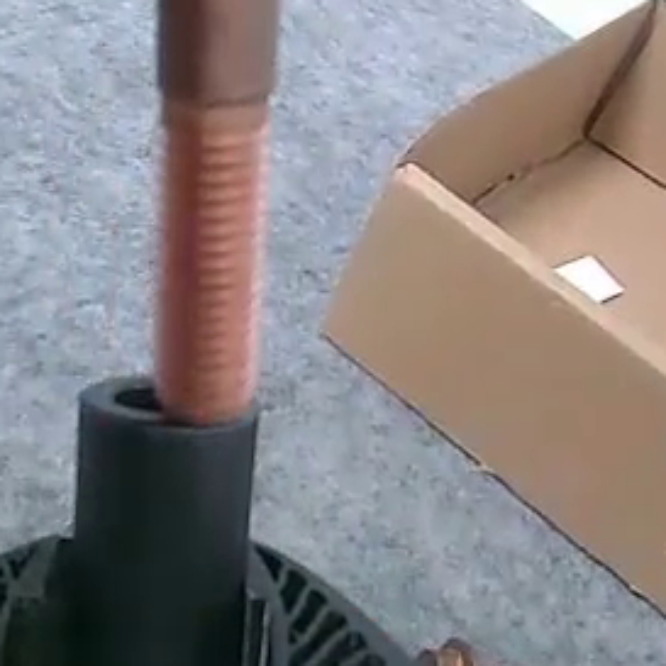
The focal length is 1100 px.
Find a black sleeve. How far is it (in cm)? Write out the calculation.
Location: (162, 559)
Endpoints: (61, 553), (245, 573)
Apparent size = sqrt((245 - 61)^2 + (573 - 553)^2) = 185 px
True size ≈ 2.1 cm
Depth = focal length * true size / apparent size = 1100 * 2.1 / 185 = 12.5 cm
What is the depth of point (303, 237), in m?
0.370
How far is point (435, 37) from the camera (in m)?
0.475
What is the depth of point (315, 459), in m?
0.312
